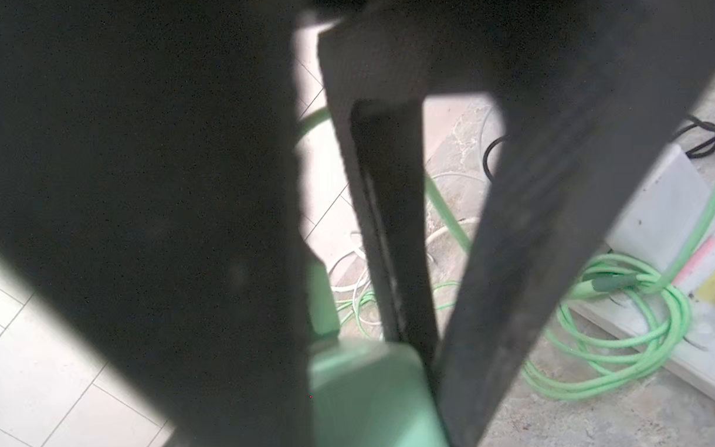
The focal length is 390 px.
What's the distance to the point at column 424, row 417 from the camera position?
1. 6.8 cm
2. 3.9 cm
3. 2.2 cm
1

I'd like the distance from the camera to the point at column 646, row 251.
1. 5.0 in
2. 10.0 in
2

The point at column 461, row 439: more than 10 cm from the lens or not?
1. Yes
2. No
2

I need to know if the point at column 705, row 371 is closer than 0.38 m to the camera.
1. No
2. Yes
2

